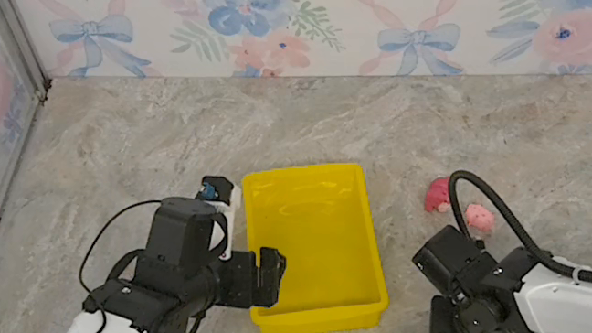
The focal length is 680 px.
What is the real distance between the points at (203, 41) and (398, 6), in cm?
34.4
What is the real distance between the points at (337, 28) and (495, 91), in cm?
30.3
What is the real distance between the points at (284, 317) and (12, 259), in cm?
43.2
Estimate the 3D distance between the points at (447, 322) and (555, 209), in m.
0.325
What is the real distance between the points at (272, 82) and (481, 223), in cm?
45.4
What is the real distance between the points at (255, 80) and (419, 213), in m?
0.401
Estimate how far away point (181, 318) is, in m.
0.644
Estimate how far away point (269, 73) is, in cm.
125.1
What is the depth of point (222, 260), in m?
0.770
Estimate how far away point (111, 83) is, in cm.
122.6
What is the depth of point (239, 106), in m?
1.194
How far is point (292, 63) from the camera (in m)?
1.233
